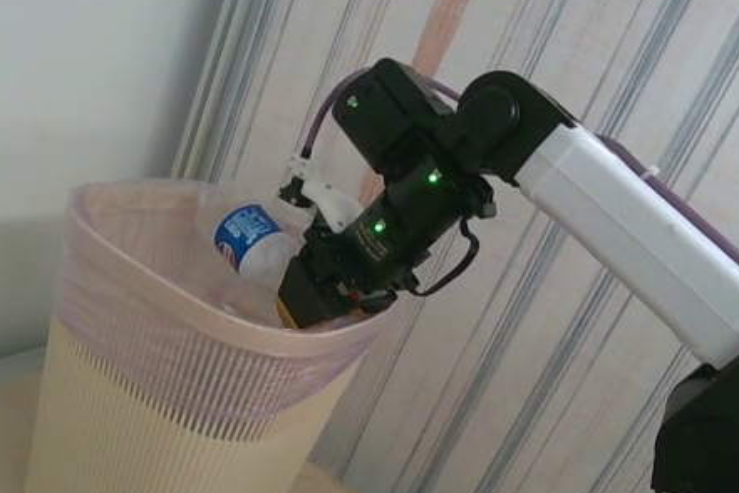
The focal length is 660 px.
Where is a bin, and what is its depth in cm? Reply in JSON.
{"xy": [181, 416], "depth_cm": 47.5}
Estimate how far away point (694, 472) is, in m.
0.403
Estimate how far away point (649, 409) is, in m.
0.741
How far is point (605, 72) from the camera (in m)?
0.697
